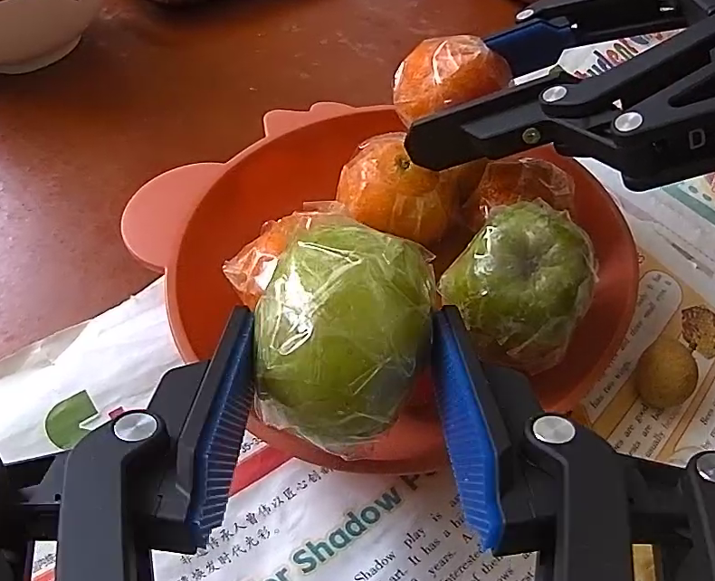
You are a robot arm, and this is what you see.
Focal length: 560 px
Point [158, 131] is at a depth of 9.2 in.
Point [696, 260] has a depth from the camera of 8.4 in.
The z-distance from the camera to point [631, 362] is 7.1 in.
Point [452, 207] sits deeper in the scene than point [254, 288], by 1.1 in.
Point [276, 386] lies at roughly 4.2 in from the camera.
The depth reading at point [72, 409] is 5.9 in.
